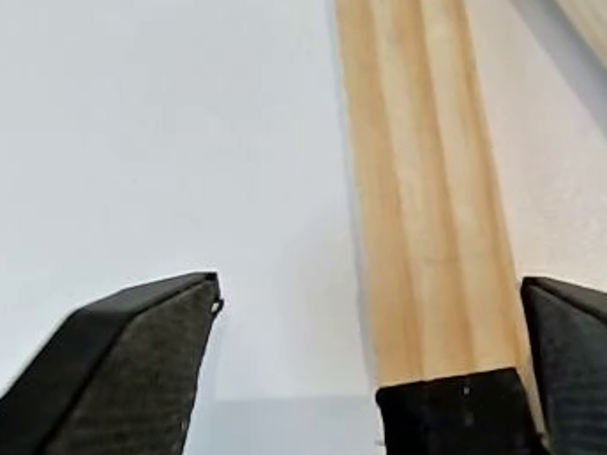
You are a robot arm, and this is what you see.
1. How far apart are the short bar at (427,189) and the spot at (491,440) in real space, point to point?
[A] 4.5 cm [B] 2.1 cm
A
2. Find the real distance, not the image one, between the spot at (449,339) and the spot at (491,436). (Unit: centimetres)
1.7 cm
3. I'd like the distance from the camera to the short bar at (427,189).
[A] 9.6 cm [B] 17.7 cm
A
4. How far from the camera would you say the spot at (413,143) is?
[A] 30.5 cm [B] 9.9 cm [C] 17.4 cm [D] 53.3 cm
B
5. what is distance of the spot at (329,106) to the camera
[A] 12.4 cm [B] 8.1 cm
A
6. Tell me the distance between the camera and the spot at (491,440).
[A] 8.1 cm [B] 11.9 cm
A
